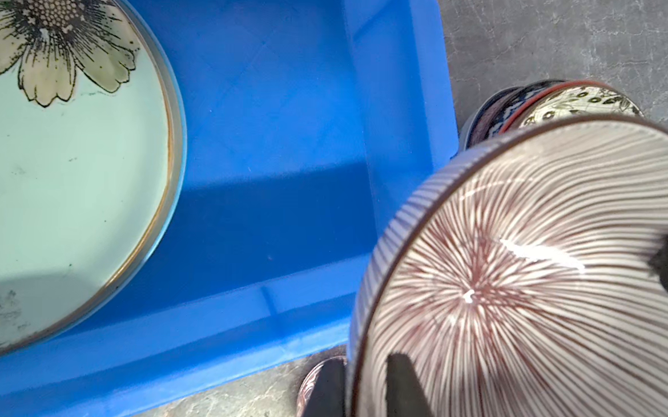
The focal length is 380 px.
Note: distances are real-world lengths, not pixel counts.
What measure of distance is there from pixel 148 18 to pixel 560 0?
14.70 inches

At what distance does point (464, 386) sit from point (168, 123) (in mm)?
187

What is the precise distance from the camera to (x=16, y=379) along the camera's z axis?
0.206 m

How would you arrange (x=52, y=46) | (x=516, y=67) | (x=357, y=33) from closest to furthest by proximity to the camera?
(x=52, y=46)
(x=357, y=33)
(x=516, y=67)

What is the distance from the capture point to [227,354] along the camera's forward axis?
190mm

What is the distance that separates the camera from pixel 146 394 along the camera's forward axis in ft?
0.593

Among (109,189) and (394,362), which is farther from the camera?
(109,189)

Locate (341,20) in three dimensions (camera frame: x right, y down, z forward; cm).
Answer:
(0.7, -13.6, 28.4)

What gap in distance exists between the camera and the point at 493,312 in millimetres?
140

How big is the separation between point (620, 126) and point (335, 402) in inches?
3.52

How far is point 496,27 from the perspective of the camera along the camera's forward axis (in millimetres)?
334

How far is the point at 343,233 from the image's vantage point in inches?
11.71

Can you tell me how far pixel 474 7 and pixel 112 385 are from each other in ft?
1.178

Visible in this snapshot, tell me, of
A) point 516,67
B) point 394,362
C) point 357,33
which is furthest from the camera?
point 516,67

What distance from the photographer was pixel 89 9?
206 millimetres

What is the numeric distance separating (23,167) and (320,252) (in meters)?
0.180

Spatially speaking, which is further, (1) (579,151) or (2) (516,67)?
(2) (516,67)

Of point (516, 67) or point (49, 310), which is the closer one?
point (49, 310)

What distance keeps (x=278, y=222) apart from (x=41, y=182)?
0.447 ft

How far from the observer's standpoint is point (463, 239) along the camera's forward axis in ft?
0.423

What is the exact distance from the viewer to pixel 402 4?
0.210 meters

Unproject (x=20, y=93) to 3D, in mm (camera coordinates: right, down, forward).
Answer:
(-165, -58, 210)

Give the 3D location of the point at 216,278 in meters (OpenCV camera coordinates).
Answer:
(-0.079, 0.043, 0.276)
